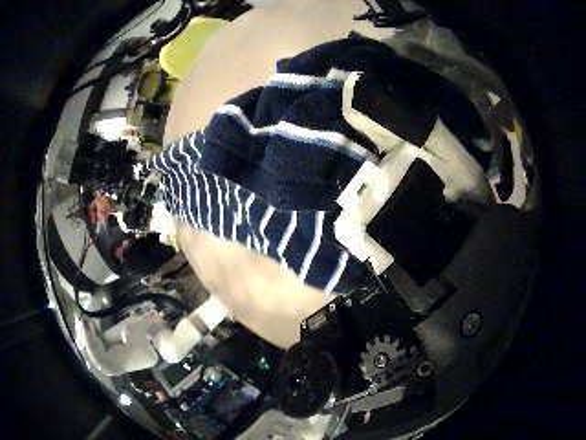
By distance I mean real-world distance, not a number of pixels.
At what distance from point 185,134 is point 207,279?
387mm

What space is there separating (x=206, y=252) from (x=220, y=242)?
3.28 inches

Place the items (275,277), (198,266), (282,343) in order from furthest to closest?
(198,266)
(282,343)
(275,277)

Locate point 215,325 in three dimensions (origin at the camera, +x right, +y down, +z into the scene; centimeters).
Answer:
(-26.4, 39.2, 37.7)

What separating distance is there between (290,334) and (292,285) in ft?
0.525

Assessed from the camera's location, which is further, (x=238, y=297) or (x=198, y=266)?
(x=198, y=266)

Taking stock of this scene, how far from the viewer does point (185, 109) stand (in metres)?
0.228

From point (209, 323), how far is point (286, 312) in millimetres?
352

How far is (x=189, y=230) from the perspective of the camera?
31.6 centimetres

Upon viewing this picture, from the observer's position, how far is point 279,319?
0.807ft

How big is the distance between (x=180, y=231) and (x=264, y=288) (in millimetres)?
322

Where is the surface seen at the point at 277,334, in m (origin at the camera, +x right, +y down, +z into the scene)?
(-0.027, 0.285, 0.270)

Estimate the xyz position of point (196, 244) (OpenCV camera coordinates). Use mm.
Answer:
(-239, 73, 316)

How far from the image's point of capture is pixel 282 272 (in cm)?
20.4

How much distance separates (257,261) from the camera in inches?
8.78

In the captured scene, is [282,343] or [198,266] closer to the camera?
[282,343]

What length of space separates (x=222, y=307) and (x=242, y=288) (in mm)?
276

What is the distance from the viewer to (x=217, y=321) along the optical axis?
1.270 feet

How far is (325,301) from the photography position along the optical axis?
0.184m

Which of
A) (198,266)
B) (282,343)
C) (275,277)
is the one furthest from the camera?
(198,266)

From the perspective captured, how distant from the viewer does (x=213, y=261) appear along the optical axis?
295mm

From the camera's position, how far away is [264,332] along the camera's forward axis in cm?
29.4

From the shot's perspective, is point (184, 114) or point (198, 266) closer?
point (184, 114)
